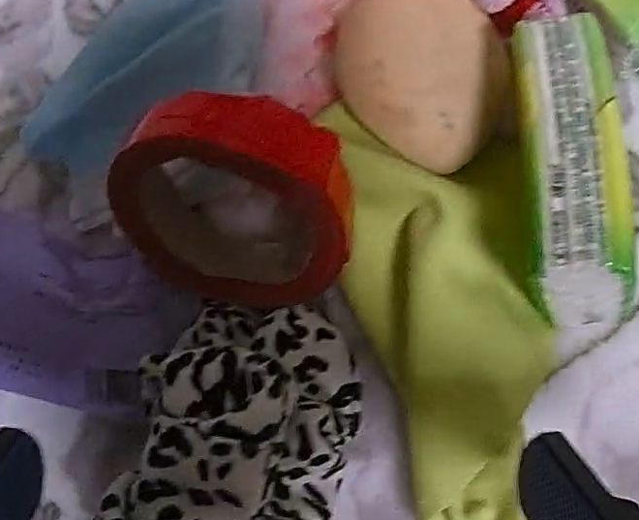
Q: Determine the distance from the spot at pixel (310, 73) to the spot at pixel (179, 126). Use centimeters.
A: It comes to 4.5 centimeters.
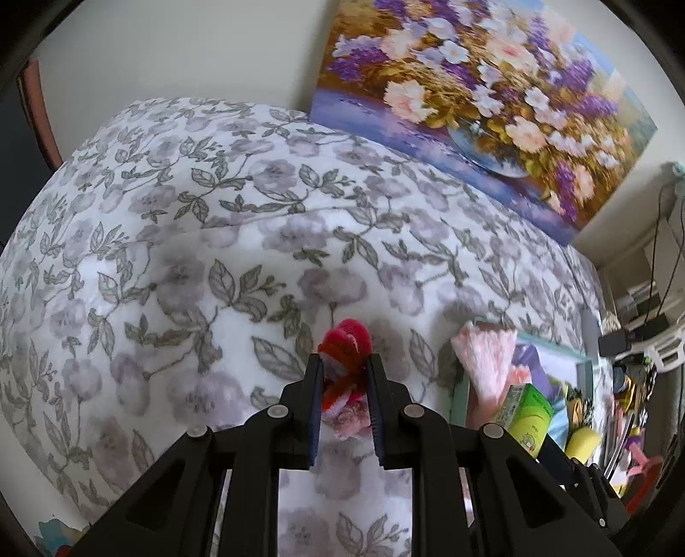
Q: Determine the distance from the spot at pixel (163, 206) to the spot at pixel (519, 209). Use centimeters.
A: It comes to 59.7 centimeters.
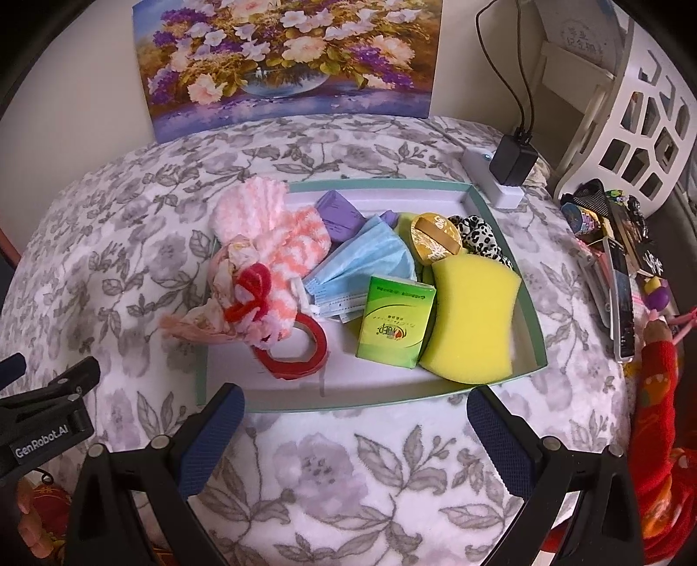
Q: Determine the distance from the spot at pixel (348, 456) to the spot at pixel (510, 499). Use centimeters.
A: It comes to 15.6 centimeters.
